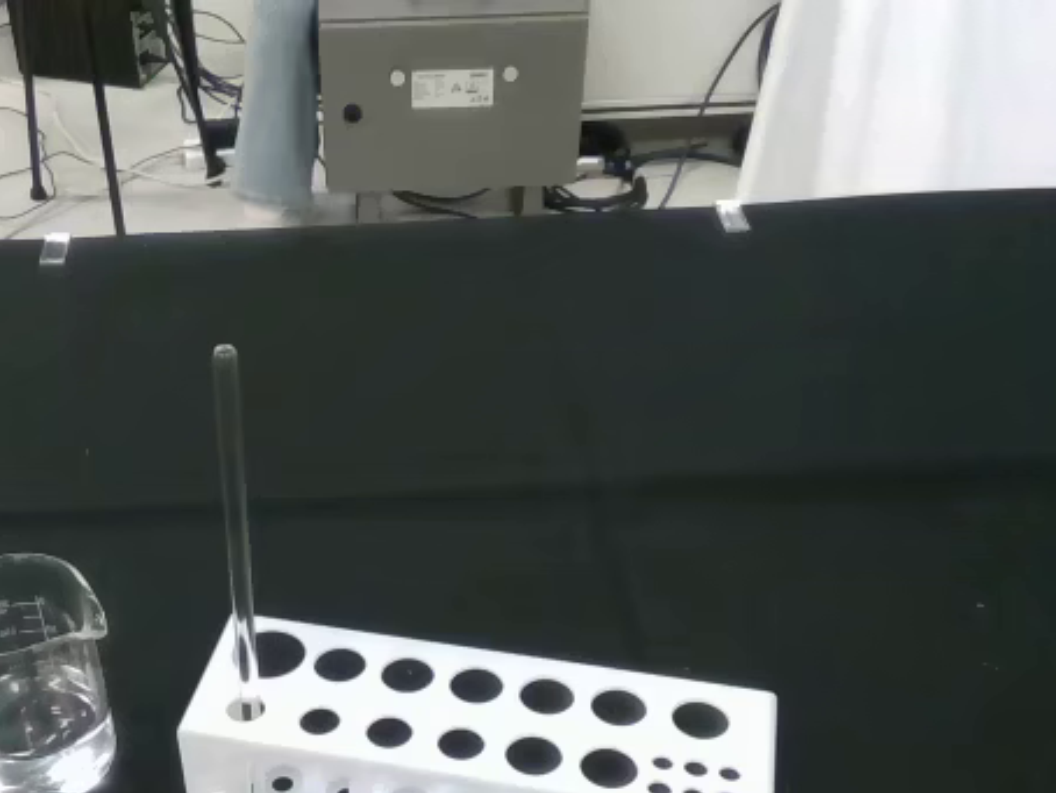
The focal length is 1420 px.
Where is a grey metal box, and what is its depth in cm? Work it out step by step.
Position in the image: (384, 140)
Opposite edges: (324, 97), (580, 97)
Apparent size = 580 - 324 = 256 px
True size ~ 43.3 cm
Distance from the camera = focal length * true size / apparent size = 1420 * 43.3 / 256 = 240.2 cm
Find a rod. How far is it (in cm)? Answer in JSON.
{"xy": [224, 359], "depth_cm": 47.1}
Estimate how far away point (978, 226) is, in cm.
104.0
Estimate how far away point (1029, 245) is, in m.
1.017
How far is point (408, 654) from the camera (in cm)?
58.6
